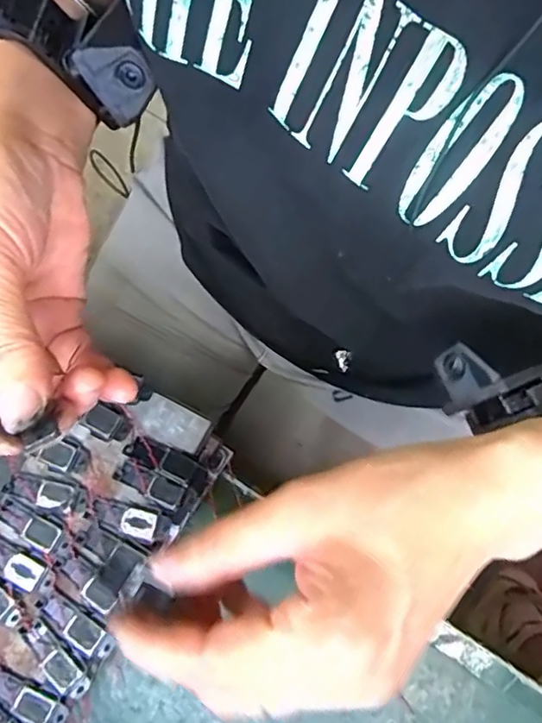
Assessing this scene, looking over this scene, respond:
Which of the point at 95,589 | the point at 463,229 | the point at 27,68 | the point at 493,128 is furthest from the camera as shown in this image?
the point at 95,589

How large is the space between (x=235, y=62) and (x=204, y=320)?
247 mm

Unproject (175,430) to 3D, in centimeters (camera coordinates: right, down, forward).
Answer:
(-4.7, 3.4, 28.2)

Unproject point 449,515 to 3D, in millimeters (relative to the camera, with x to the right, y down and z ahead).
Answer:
(59, 51, 191)

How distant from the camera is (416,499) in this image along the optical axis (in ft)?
0.624

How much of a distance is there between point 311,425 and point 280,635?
0.275m

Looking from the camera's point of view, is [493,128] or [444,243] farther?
[444,243]

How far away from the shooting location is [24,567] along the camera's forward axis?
0.264 metres

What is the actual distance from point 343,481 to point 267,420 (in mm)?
270

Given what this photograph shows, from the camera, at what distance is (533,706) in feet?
0.901

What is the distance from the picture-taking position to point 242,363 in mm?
463

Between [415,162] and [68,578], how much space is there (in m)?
0.232

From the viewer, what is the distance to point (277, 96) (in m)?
0.210

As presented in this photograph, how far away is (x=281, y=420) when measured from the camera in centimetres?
45.7

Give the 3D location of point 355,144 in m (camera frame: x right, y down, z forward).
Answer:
(0.031, -0.080, 0.211)

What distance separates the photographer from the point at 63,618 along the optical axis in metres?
0.261

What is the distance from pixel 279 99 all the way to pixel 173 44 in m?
0.043

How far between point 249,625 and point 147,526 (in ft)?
0.351

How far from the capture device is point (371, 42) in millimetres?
185

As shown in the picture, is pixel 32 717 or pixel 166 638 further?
pixel 32 717

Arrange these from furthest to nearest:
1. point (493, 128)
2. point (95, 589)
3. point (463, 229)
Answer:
point (95, 589) → point (463, 229) → point (493, 128)

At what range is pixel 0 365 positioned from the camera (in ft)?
0.651

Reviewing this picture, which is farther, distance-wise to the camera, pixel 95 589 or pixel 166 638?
pixel 95 589
